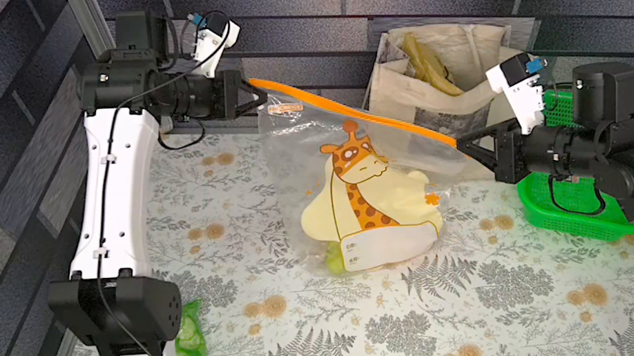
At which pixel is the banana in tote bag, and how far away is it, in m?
(427, 65), 0.965 m
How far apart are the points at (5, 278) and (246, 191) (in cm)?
46.8
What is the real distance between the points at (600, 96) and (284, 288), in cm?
67.0
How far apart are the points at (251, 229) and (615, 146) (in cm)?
74.7
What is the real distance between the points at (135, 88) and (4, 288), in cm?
48.7
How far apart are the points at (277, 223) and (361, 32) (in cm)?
44.8
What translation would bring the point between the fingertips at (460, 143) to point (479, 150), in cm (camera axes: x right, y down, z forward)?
2.3, 1.1, -1.1
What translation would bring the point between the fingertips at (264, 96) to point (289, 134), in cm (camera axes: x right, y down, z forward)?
3.3, 5.4, 3.5
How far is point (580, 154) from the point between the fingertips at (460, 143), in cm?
16.9
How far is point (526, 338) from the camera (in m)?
0.907
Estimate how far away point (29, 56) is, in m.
0.845
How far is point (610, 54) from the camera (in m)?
1.111
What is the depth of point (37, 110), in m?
0.869
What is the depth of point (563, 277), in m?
0.986
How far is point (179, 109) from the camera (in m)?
0.648
